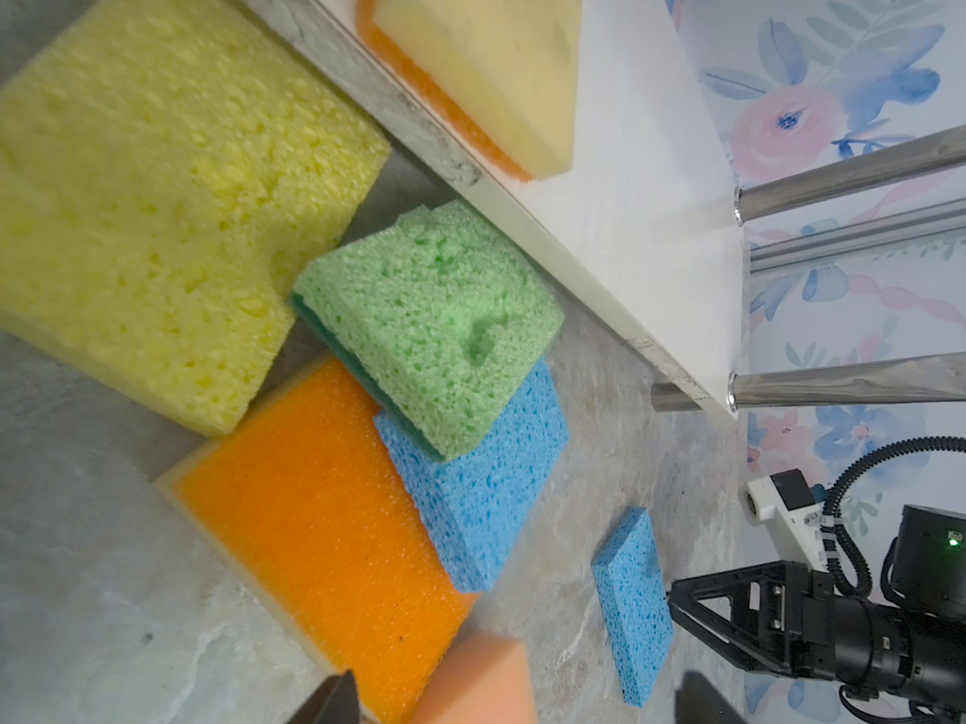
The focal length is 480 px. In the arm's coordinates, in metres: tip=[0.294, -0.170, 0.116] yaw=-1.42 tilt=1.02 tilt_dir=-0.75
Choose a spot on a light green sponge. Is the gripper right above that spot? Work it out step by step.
Light green sponge: pixel (434, 316)
Going straight down, the gripper lands at: (280, 618)
Gap right in the image ≈ 0.033 m
Gap up in the image ≈ 0.091 m
Image right, in the arm's axes = (cos(yaw), sin(yaw)) = (cos(-1.42), sin(-1.42)) = (0.150, -0.989)
Image up, in the arm's axes = (-sin(yaw), cos(yaw)) = (0.989, 0.150)
Move = gap right × image right + gap up × image up = 0.033 × (0.150, -0.989) + 0.091 × (0.989, 0.150) = (0.095, -0.019) m
New position = tip + move = (0.294, -0.170) + (0.095, -0.019) = (0.389, -0.189) m
Distance to move = √(0.095² + (-0.019)²) = 0.097 m
Lined up (within 0.02 m)? 0.097 ≥ 0.02, so no
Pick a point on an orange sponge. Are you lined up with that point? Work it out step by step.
Orange sponge: pixel (315, 517)
Going straight down, the gripper lands at: (280, 618)
Gap right in the image ≈ 0.007 m
Gap up in the image ≈ 0.028 m
Image right, in the arm's axes = (cos(yaw), sin(yaw)) = (cos(-1.42), sin(-1.42)) = (0.150, -0.989)
Image up, in the arm's axes = (-sin(yaw), cos(yaw)) = (0.989, 0.150)
Move = gap right × image right + gap up × image up = 0.007 × (0.150, -0.989) + 0.028 × (0.989, 0.150) = (0.029, -0.003) m
New position = tip + move = (0.294, -0.170) + (0.029, -0.003) = (0.323, -0.173) m
Distance to move = √(0.029² + (-0.003)²) = 0.029 m
Lined up (within 0.02 m)? 0.029 ≥ 0.02, so no
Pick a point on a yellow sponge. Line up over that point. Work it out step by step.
Yellow sponge: pixel (136, 203)
Going straight down, the gripper lands at: (280, 618)
Gap right in the image ≈ -0.044 m
Gap up in the image ≈ 0.106 m
Image right, in the arm's axes = (cos(yaw), sin(yaw)) = (cos(-1.42), sin(-1.42)) = (0.150, -0.989)
Image up, in the arm's axes = (-sin(yaw), cos(yaw)) = (0.989, 0.150)
Move = gap right × image right + gap up × image up = -0.044 × (0.150, -0.989) + 0.106 × (0.989, 0.150) = (0.098, 0.059) m
New position = tip + move = (0.294, -0.170) + (0.098, 0.059) = (0.392, -0.111) m
Distance to move = √(0.098² + 0.059²) = 0.114 m
Lined up before the move (within 0.02 m)? 0.114 ≥ 0.02, so no
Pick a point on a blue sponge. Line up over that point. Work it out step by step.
Blue sponge: pixel (479, 487)
Going straight down, the gripper lands at: (280, 618)
Gap right in the image ≈ 0.067 m
Gap up in the image ≈ 0.035 m
Image right, in the arm's axes = (cos(yaw), sin(yaw)) = (cos(-1.42), sin(-1.42)) = (0.150, -0.989)
Image up, in the arm's axes = (-sin(yaw), cos(yaw)) = (0.989, 0.150)
Move = gap right × image right + gap up × image up = 0.067 × (0.150, -0.989) + 0.035 × (0.989, 0.150) = (0.045, -0.061) m
New position = tip + move = (0.294, -0.170) + (0.045, -0.061) = (0.339, -0.231) m
Distance to move = √(0.045² + (-0.061)²) = 0.076 m
Lined up before the move (within 0.02 m)? 0.076 ≥ 0.02, so no
